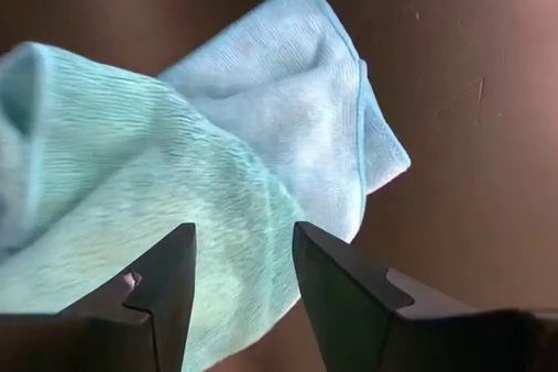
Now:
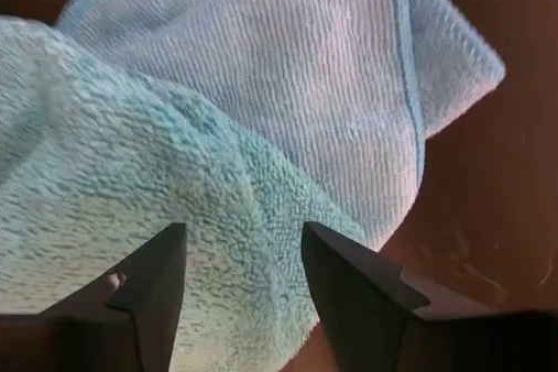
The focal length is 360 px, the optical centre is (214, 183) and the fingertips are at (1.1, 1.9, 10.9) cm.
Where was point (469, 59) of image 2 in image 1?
[393, 152]
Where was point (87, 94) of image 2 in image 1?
[191, 126]
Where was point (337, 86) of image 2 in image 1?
[321, 153]
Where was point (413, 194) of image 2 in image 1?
[357, 227]
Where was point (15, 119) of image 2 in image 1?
[138, 132]
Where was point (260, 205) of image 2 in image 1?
[271, 213]
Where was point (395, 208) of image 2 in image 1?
[346, 233]
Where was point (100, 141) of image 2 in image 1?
[189, 154]
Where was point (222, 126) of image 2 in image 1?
[257, 161]
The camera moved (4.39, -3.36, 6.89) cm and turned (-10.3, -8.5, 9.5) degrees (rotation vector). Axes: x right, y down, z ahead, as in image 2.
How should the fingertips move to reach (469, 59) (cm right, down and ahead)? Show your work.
Match in image 1: (393, 152)
Lens distortion: small
Corrected for the turn = (393, 152) rotated by (10.3, 8.5, -9.5) degrees = (460, 40)
Disparity in y = 40 - 59 = -19 px
Pixels from centre = 40 - 183 = -143 px
Depth = (focal length * move down - pixels from centre * move ahead) / disparity = (360 * (-3.36) - (-143) * 6.89) / (-19) = (-1209.6 - (-985.27)) / (-19) = -224.33 / (-19) = 11.8 cm
Right of the camera = (x - centre x) * depth / focal length = (469 - 214) * 11.8 / 360 = 8.4 cm
Down from the camera = (y - centre y) * depth / focal length = (59 - 183) * 11.8 / 360 = -4.1 cm
Offset = (right, down, depth) - fingertips = (8.4, -4.1, 11.8) - (1.1, 1.9, 10.9) = (7.3, -6.0, 0.9) cm
Between the fingers? no
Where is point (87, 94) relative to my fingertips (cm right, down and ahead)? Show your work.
Match in image 1: (191, 126)
Lens distortion: small
Corrected for the turn = (191, 126) rotated by (10.3, 8.5, -9.5) degrees = (230, 58)
Disparity in x = 230 - 87 = 143 px
Pixels from centre = 230 - 214 = 16 px
Depth = (focal length * move right - pixels from centre * move ahead) / disparity = (360 * 4.39 - 16 * 6.89) / 143 = (1580.4 - 110.24) / 143 = 1470.16 / 143 = 10.3 cm
Right of the camera = (x - centre x) * depth / focal length = (87 - 214) * 10.3 / 360 = -3.6 cm
Down from the camera = (y - centre y) * depth / focal length = (94 - 183) * 10.3 / 360 = -2.5 cm
Offset = (right, down, depth) - fingertips = (-3.6, -2.5, 10.3) - (1.1, 1.9, 10.9) = (-4.7, -4.4, -0.6) cm
Between the fingers? no
